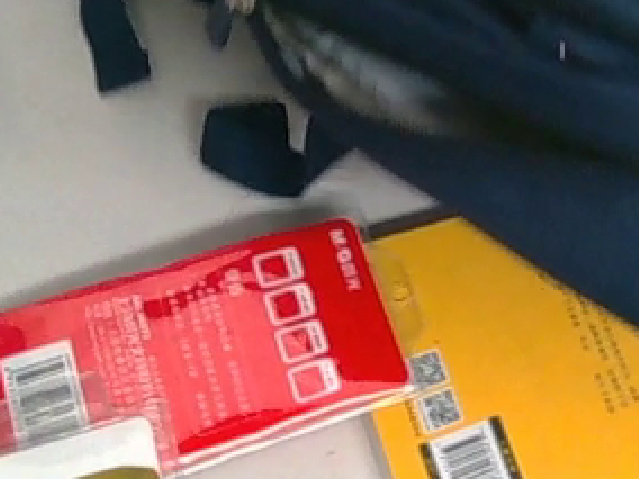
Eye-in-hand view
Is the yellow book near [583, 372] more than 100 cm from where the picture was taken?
No.
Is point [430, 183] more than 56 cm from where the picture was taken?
No.
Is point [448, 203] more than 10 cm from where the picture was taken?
Yes.
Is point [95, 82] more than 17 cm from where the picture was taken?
Yes.
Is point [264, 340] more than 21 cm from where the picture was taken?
Yes.
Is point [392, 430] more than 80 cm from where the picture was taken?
No.
